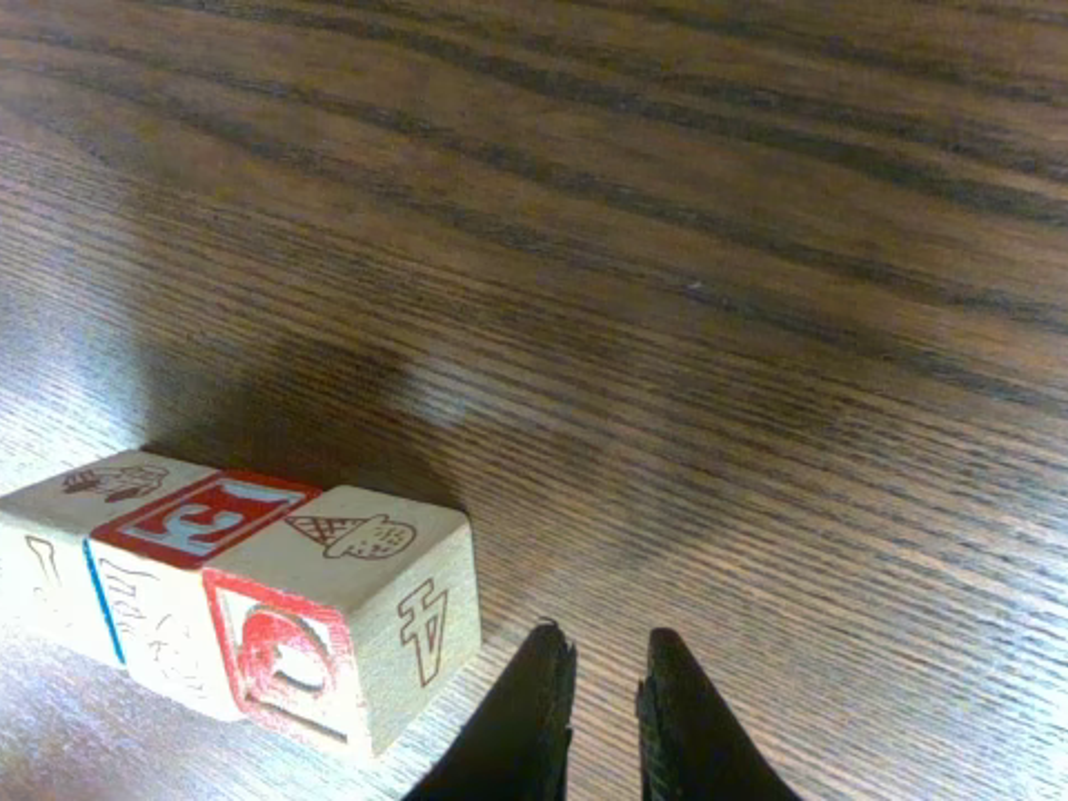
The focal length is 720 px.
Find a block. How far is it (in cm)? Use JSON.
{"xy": [343, 592], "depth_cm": 10.4}
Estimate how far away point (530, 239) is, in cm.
10.3
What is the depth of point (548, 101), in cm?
9.6
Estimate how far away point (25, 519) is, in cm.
13.1
